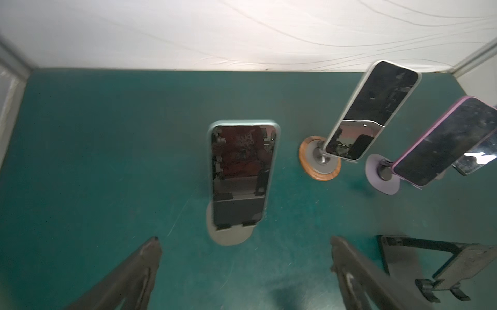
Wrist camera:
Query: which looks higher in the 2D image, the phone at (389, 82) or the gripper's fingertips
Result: The phone at (389, 82).
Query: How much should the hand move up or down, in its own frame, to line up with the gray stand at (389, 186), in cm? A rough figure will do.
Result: Down by 15 centimeters.
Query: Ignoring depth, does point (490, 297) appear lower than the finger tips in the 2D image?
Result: Yes.
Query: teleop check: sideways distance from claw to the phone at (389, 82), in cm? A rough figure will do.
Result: Right by 20 centimeters.
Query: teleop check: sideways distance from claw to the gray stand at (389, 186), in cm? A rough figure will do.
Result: Right by 31 centimeters.
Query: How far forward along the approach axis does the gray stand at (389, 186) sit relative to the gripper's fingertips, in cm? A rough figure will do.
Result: 24 centimeters.
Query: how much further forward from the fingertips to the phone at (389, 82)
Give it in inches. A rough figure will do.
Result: 7 inches.
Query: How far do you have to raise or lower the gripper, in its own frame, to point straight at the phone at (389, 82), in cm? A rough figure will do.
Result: Up by 6 centimeters.
